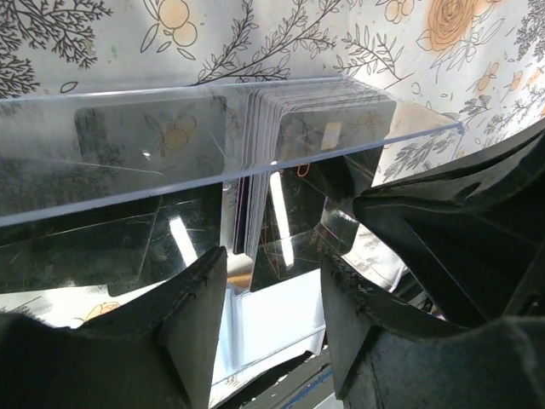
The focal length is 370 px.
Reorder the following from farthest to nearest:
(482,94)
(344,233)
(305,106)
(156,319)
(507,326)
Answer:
(482,94)
(344,233)
(305,106)
(156,319)
(507,326)

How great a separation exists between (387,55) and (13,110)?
0.531ft

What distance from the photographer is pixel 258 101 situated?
0.471 feet

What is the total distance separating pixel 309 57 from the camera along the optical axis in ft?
0.521

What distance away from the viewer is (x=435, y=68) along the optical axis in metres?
0.211

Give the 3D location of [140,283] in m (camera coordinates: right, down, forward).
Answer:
(-0.062, 0.037, 0.170)

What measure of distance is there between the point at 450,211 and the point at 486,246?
1.6 cm

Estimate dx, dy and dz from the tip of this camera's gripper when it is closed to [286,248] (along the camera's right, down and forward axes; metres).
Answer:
(0.007, 0.000, 0.019)

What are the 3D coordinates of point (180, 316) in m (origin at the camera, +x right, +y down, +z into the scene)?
(-0.021, 0.025, 0.083)

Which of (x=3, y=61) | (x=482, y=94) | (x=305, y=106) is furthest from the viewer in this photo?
(x=482, y=94)

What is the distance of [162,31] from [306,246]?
10.8 centimetres

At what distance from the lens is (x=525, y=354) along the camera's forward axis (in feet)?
0.106

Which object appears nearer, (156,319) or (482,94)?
(156,319)

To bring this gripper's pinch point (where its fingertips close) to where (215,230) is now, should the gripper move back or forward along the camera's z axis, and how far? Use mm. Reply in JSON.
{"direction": "forward", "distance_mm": 28}

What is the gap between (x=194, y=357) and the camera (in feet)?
0.312

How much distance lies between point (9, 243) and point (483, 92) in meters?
0.288

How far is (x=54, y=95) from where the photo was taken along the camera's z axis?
4.46 inches

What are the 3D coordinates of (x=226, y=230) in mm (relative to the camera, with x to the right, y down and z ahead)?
(-23, 13, 186)

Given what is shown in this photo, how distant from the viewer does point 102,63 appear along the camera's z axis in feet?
0.381

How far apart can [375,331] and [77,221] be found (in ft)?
0.383

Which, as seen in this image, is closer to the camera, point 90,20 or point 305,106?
point 90,20

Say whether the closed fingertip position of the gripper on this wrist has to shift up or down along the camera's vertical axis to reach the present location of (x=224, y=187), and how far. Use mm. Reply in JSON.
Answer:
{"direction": "up", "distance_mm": 28}

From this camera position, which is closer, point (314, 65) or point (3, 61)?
point (3, 61)

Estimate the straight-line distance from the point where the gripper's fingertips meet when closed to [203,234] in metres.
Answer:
0.042

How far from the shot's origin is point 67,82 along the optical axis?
11.4cm

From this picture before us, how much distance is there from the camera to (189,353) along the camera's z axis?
0.295 ft

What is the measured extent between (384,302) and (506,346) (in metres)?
0.054
